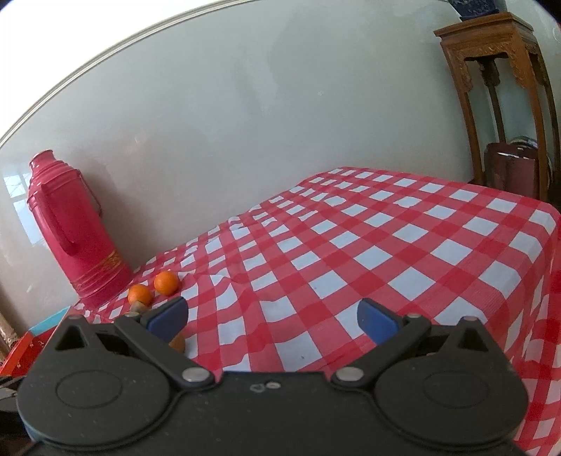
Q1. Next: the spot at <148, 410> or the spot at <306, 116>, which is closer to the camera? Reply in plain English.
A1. The spot at <148, 410> is nearer the lens.

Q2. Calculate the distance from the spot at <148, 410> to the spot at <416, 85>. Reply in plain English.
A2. It's about 95.0 centimetres.

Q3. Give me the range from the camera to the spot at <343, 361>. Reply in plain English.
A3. It's roughly 16.5 centimetres from the lens.

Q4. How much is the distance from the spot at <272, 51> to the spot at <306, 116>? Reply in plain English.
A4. Around 19.8 centimetres, point to point.

